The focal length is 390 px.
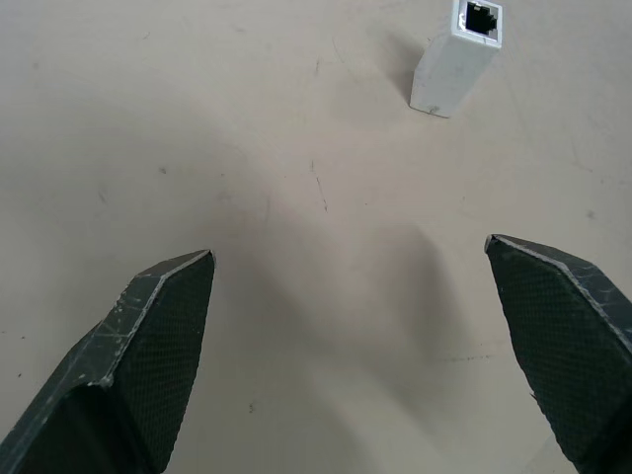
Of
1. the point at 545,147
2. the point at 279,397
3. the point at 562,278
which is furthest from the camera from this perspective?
the point at 545,147

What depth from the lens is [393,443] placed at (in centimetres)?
10.2

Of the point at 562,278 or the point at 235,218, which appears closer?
the point at 562,278

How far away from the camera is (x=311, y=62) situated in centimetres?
14.2

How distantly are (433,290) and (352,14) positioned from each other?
0.110 m

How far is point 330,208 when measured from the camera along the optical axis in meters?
0.123

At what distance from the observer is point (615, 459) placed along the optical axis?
6.1 centimetres

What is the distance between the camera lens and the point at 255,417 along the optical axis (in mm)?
97

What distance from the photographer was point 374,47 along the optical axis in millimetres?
145

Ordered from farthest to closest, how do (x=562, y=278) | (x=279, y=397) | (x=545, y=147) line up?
(x=545, y=147) → (x=279, y=397) → (x=562, y=278)

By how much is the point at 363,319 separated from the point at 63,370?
75 millimetres

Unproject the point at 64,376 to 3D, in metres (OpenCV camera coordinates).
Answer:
(-0.037, 0.021, 0.057)

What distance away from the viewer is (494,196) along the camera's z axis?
5.21 inches

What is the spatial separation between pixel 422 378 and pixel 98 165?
0.363 ft

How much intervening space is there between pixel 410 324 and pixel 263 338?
0.043 m

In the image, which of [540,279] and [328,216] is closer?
[540,279]

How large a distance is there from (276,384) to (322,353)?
0.015 meters

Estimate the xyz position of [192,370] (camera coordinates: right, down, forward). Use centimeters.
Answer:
(-2.6, 2.8, 8.1)

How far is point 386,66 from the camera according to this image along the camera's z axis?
147mm

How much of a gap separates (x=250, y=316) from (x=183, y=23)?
0.106 meters

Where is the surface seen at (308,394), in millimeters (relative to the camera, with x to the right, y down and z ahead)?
(-2, 42, 103)

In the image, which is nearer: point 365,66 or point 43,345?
point 43,345

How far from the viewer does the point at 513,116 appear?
14.5cm
